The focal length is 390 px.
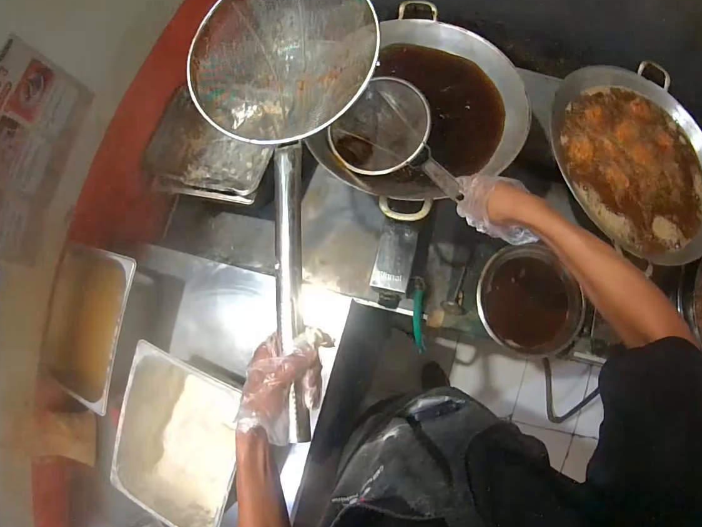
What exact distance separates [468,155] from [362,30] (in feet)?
1.295

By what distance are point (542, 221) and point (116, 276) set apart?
0.875 m

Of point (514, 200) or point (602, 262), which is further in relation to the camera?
point (514, 200)

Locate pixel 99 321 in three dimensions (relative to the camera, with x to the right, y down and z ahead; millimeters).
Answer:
(-606, 126, 774)

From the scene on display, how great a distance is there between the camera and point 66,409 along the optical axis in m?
0.713

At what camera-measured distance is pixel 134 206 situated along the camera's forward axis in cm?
95.0

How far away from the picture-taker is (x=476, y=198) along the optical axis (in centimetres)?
48.5

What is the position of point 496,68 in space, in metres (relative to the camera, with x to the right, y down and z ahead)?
(0.319, -0.442, 0.736)

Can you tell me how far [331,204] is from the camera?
0.992 meters

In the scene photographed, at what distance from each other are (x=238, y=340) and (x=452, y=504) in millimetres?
565

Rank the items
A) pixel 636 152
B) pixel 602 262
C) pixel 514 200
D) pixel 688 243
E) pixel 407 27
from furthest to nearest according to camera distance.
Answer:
pixel 407 27 → pixel 636 152 → pixel 688 243 → pixel 514 200 → pixel 602 262

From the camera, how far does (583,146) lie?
2.239 feet

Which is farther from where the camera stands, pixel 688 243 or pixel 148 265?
pixel 148 265

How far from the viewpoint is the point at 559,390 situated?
50.73 inches

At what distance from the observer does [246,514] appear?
376 mm

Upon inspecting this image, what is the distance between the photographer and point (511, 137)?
2.346ft

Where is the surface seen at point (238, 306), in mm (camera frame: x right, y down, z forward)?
(-225, 83, 745)

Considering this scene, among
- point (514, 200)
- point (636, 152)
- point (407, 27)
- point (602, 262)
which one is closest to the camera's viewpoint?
point (602, 262)

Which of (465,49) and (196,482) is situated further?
(465,49)

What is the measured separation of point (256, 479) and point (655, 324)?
18.45 inches

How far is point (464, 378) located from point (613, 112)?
1.105 m

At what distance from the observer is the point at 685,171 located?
24.65 inches

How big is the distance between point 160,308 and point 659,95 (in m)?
1.315
